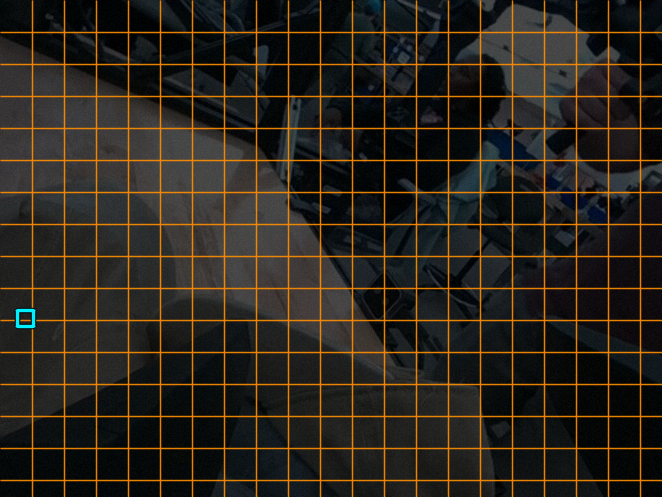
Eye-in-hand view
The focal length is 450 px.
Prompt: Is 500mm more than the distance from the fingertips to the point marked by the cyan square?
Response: yes

